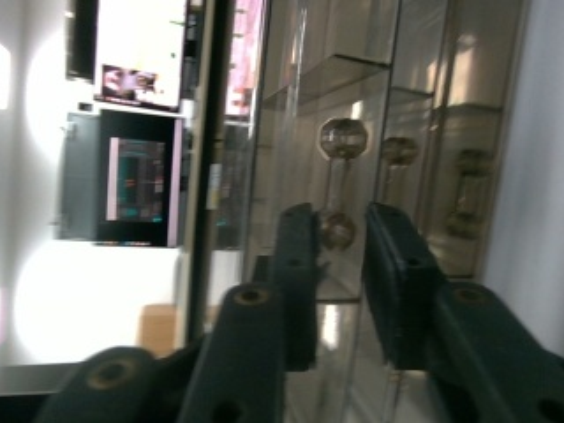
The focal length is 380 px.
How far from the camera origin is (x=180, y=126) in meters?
1.581

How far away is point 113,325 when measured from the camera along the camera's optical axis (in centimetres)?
355.2

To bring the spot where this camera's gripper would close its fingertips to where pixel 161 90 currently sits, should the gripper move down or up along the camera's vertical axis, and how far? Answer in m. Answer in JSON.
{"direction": "up", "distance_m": 0.457}

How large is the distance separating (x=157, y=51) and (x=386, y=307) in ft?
4.970

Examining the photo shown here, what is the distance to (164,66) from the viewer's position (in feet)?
4.640

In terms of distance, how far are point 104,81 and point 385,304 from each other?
1.579 m

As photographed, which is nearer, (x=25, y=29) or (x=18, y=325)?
(x=25, y=29)

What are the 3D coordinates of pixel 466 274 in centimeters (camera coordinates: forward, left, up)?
(15.9, -7.9, -2.7)

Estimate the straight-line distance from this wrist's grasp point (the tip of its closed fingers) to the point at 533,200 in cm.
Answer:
8.4

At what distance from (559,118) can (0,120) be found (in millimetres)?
3886

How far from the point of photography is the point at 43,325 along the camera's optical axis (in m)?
3.511

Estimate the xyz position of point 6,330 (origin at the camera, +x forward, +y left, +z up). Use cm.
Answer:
(350.1, 243.3, -105.2)

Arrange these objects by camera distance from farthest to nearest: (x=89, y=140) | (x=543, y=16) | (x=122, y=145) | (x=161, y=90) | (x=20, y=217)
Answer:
(x=20, y=217) > (x=89, y=140) > (x=122, y=145) > (x=161, y=90) > (x=543, y=16)

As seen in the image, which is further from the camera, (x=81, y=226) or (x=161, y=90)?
(x=81, y=226)

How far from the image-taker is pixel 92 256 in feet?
11.207

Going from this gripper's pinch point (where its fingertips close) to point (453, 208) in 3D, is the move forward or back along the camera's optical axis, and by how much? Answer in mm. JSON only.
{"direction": "forward", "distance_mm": 40}

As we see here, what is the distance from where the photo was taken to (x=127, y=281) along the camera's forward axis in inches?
136.96

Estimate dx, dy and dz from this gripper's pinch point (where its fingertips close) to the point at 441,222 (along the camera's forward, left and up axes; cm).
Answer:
(4.1, -5.0, 0.3)

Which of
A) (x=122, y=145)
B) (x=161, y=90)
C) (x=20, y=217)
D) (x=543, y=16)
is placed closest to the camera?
(x=543, y=16)

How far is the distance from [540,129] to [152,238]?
1.745 metres

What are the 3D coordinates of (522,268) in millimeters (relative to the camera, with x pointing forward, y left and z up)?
(141, -92, -22)

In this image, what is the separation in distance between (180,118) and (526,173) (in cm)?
154.6

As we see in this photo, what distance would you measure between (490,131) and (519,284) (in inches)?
2.44

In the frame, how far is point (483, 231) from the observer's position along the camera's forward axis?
15.6cm

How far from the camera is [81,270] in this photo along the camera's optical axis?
343.6 centimetres

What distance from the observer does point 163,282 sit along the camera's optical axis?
3503 millimetres

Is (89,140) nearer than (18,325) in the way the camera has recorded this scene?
Yes
